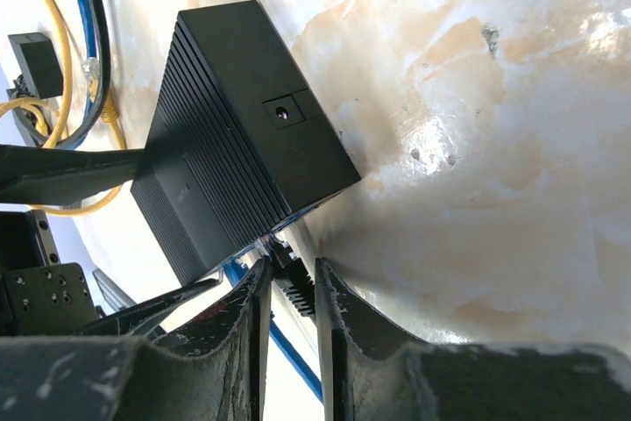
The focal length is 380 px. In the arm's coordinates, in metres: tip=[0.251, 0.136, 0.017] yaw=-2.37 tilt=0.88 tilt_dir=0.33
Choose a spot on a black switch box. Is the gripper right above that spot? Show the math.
Black switch box: at (39, 67)
Going straight down, the gripper lands at: (294, 265)
Offset right in the picture ~ -0.322 m
Offset up in the picture ~ 0.034 m
Picture right, in the arm's axes = (cos(yaw), sin(yaw)) = (cos(-2.37), sin(-2.37)) = (-0.717, -0.697)
Picture up, in the arm's axes = (-sin(yaw), cos(yaw)) = (0.697, -0.717)
Move = offset right * picture right + offset up * picture up = -0.322 * (-0.717, -0.697) + 0.034 * (0.697, -0.717) = (0.255, 0.200) m
New position = tip + move = (0.251, 0.136) + (0.255, 0.200) = (0.506, 0.336) m
Distance to move = sqrt(0.255**2 + 0.200**2) = 0.324 m
Lined up (within 0.02 m)? 0.324 >= 0.02, so no
